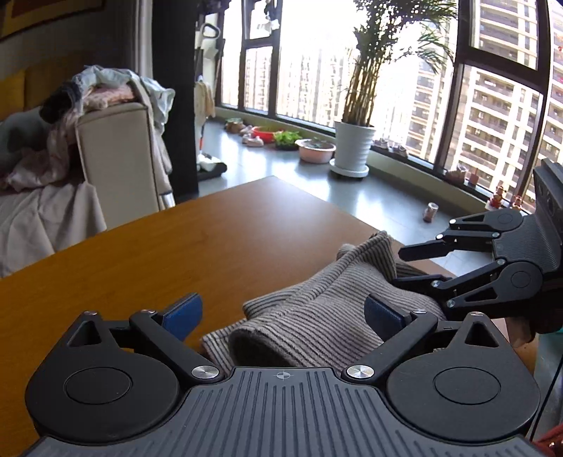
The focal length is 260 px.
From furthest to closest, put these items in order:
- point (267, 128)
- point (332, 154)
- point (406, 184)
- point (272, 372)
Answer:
point (267, 128) > point (332, 154) > point (406, 184) > point (272, 372)

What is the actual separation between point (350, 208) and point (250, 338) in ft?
4.973

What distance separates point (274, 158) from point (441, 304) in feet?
7.233

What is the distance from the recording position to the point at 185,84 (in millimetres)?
1151

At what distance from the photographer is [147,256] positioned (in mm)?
292

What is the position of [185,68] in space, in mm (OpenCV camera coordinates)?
(-495, -839, 1098)

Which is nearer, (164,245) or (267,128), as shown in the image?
(164,245)

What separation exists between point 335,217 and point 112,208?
2.317ft

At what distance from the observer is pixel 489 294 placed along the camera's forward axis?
0.470 ft

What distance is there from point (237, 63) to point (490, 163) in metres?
3.299

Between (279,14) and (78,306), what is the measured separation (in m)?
3.183

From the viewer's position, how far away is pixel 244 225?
1.194 feet

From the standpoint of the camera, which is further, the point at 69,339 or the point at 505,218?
the point at 505,218

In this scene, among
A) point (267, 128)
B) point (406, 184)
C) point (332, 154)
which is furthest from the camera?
point (267, 128)

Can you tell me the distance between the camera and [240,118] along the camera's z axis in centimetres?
327.9

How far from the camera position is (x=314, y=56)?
220.7 cm

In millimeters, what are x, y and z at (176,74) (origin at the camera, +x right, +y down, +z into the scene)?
(-529, -794, 1080)

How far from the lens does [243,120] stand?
10.627 feet

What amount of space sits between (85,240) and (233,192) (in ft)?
0.845

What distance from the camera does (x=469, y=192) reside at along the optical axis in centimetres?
155.3

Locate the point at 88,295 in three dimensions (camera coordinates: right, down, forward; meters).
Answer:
(-0.215, 0.070, 0.228)

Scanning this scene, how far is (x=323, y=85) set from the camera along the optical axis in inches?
91.44

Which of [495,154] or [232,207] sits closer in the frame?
[232,207]
